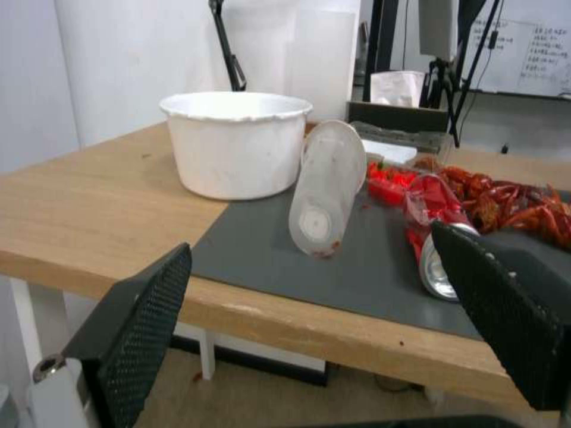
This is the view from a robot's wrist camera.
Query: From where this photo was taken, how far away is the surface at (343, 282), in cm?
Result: Roughly 27.1 centimeters.
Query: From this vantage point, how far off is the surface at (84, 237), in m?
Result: Roughly 0.312 meters.
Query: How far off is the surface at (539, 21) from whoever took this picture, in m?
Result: Roughly 2.079 meters.
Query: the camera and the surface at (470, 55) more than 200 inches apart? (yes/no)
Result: No.
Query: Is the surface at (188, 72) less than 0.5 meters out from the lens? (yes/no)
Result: No.
